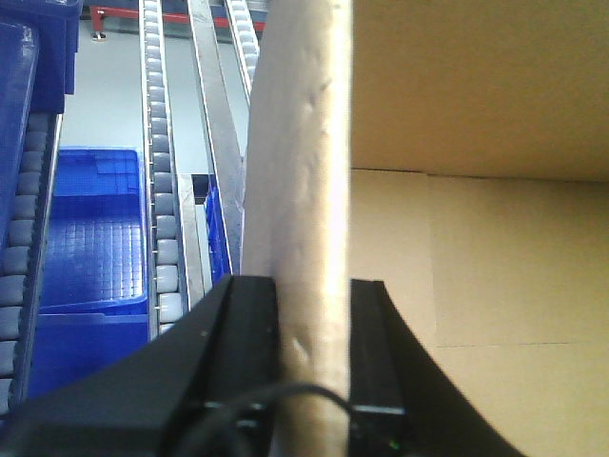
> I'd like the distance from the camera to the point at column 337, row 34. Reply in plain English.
The distance between the lens and the point at column 337, row 34 is 9.8 cm.
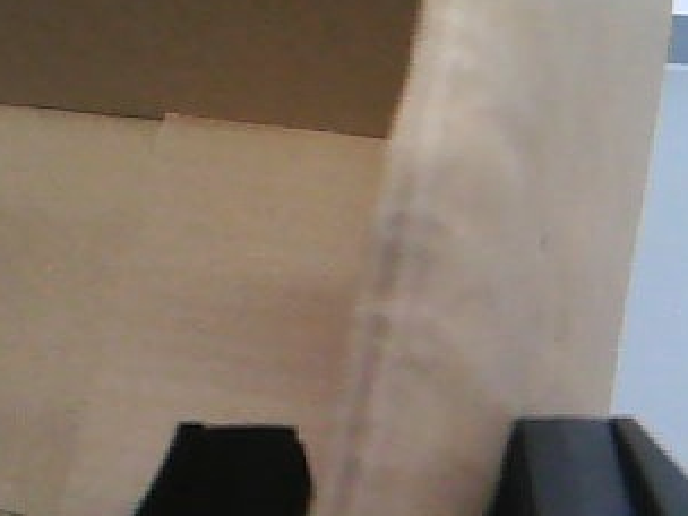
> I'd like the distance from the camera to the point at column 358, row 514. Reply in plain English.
The distance between the lens and the point at column 358, row 514 is 8.1 cm.
